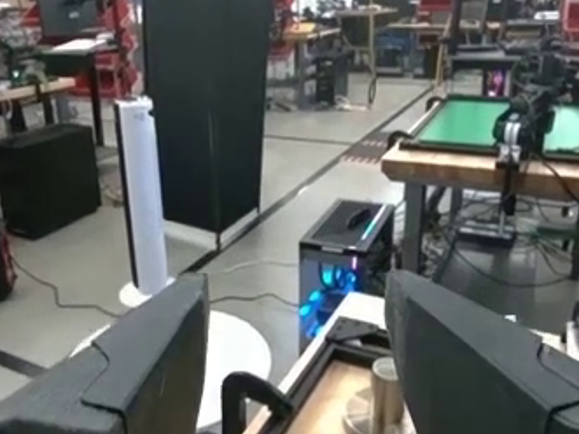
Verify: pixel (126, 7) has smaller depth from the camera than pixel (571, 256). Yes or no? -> No.
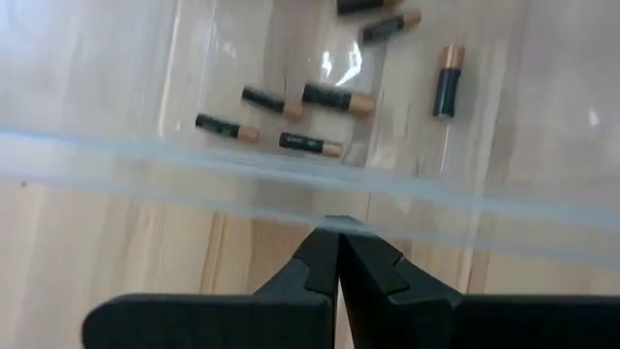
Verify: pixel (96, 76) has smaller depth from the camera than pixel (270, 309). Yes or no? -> No.
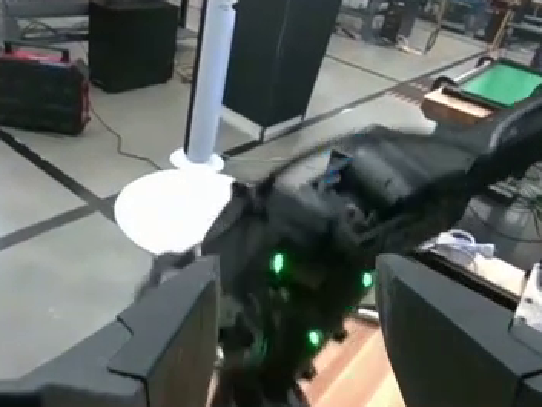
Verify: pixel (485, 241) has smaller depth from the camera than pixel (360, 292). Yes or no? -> No.
